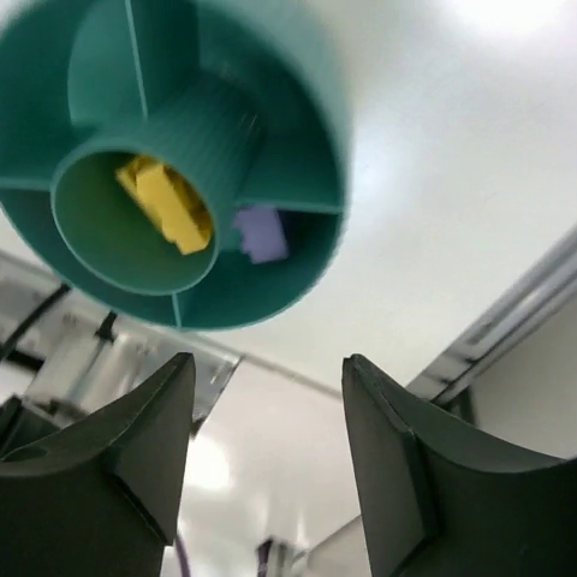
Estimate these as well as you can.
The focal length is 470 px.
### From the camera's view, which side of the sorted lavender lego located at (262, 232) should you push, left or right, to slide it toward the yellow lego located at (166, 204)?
Right

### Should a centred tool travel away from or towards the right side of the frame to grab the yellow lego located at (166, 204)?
Away from

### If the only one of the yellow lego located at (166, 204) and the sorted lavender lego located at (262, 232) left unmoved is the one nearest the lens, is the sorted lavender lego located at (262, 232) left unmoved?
No

